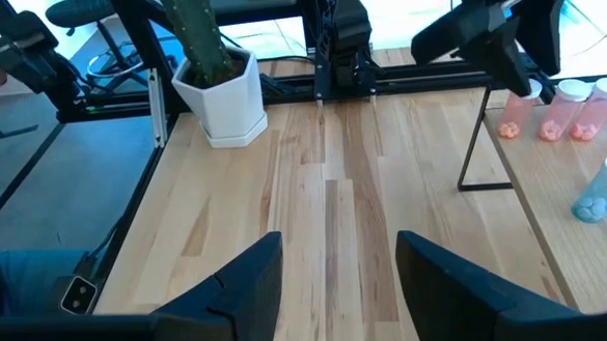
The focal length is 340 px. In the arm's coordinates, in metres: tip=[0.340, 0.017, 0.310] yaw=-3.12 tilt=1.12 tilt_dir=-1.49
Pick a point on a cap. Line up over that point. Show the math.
Cap: pixel (574, 91)
Going straight down, the gripper lands: below the picture
Offset right in the picture ≈ 0.225 m
Offset up in the picture ≈ 0.221 m
Picture right, in the arm's axes = (cos(yaw), sin(yaw)) = (cos(-3.12), sin(-3.12)) = (-1.000, -0.022)
Picture up, in the arm's axes = (-sin(yaw), cos(yaw)) = (0.022, -1.000)
Move = offset right · picture right + offset up · picture up = 0.225 · (-1.000, -0.022) + 0.221 · (0.022, -1.000) = (-0.220, -0.226) m
New position = tip + move = (0.340, 0.017) + (-0.220, -0.226) = (0.120, -0.209) m
Length of the move = √((-0.220)² + (-0.226)²) = 0.315 m
Lined up before moving (within 0.02 m)? 0.315 ≥ 0.02, so no
